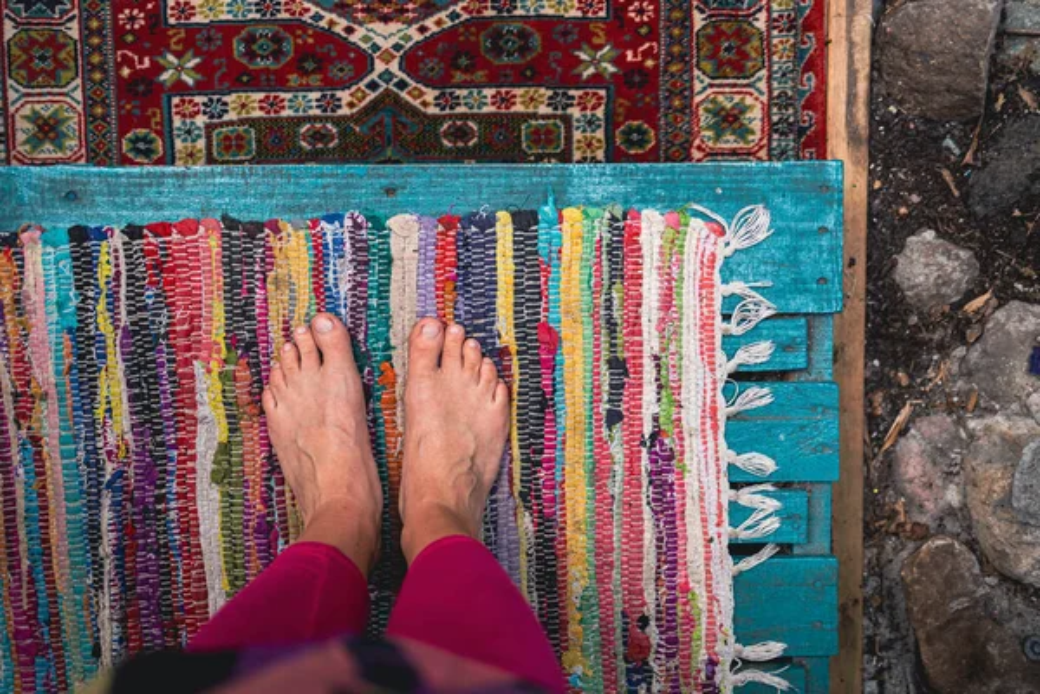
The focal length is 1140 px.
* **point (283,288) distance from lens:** 0.974 meters.
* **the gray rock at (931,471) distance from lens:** 1.102 meters.
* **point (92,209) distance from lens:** 0.965 meters.
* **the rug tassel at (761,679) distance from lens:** 1.018 meters.
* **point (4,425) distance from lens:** 0.973 meters.
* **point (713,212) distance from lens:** 0.982 meters.
